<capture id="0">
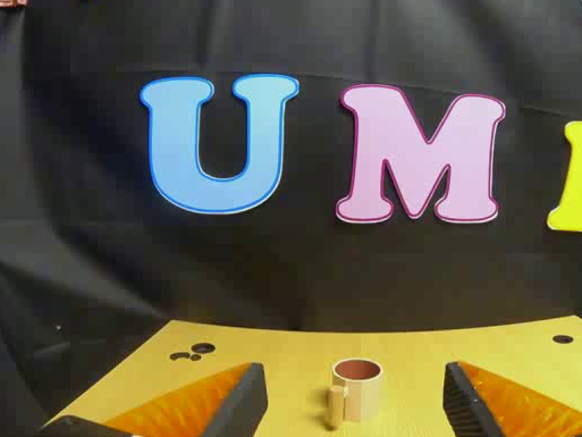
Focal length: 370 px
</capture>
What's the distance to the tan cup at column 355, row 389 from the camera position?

468 millimeters

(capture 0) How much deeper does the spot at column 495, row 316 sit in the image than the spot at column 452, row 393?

655 millimeters

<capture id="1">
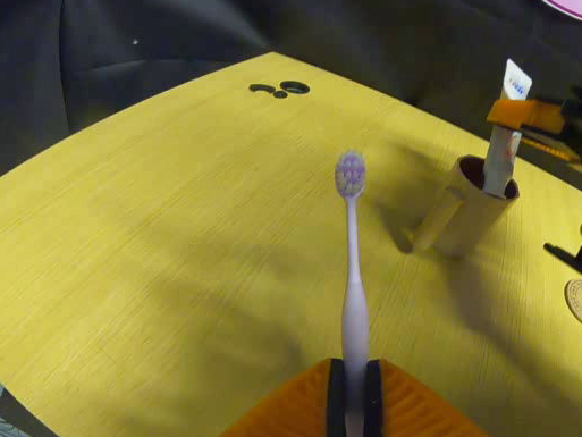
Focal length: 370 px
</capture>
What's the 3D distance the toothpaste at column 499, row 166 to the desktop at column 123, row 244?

350 millimeters

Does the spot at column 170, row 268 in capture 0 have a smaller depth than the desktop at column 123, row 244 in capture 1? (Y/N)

N

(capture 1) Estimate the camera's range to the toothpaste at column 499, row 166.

313 millimeters

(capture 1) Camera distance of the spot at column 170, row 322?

257 millimeters

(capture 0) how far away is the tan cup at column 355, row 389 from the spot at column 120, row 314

599 millimeters

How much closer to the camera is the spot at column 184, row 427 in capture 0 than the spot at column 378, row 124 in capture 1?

465 millimeters

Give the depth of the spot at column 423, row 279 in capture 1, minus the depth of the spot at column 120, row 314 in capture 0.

-466 millimeters

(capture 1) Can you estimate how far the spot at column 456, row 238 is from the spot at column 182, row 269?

263 millimeters

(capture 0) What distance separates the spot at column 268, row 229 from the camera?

757 millimeters

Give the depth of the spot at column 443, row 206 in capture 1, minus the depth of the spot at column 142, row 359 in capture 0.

-346 millimeters

